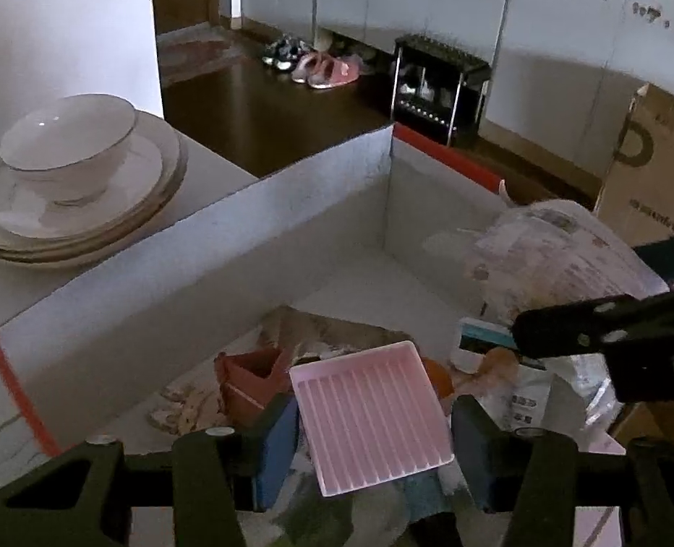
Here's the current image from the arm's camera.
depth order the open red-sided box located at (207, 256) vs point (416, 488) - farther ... the open red-sided box located at (207, 256)
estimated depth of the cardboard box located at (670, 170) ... 1.4 m
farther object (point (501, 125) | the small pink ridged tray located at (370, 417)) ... point (501, 125)
